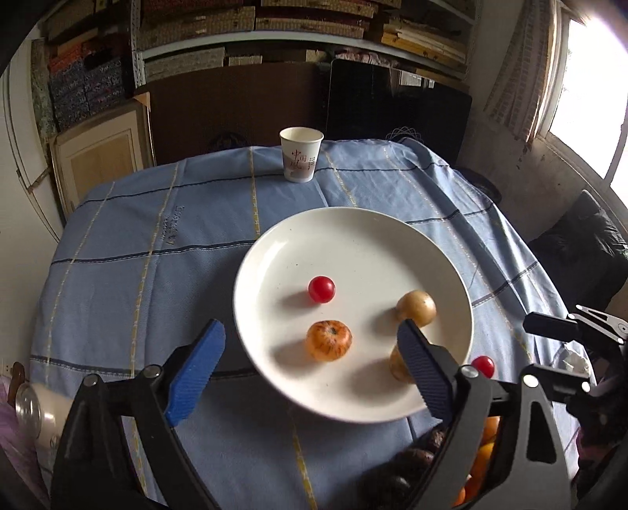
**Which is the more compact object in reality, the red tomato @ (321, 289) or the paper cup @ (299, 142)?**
The red tomato.

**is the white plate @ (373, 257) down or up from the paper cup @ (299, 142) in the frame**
Down.

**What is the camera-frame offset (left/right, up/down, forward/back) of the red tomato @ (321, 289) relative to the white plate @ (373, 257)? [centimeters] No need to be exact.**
7 cm to the left, 3 cm down, 7 cm back.

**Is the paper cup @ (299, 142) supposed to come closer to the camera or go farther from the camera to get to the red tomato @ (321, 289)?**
Closer.

